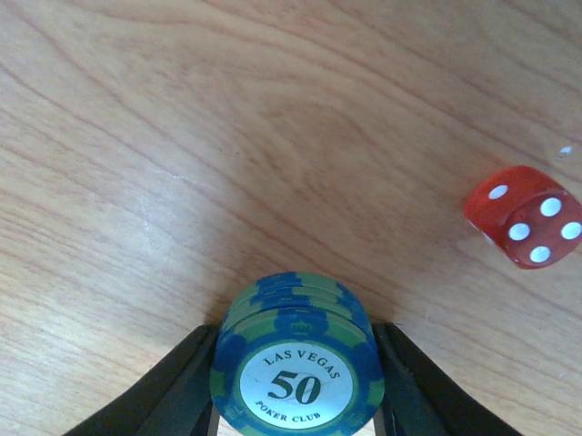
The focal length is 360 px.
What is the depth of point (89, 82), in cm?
7.5
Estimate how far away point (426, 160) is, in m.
0.079
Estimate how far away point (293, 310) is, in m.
0.075
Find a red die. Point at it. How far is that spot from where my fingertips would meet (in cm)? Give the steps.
Where the fingertips would meet: pixel (295, 343), depth ≈ 9.5 cm
Red die: pixel (520, 208), depth ≈ 6.7 cm
Forward = object depth - fingertip depth = 6.7 - 9.5 = -2.8 cm
Right of the fingertips ≈ 4.2 cm
Down from the fingertips ≈ -3.6 cm
Total distance = √(forward² + right² + down²) = √((-2.8)² + 4.2² + (-3.6)²) = 6.2 cm
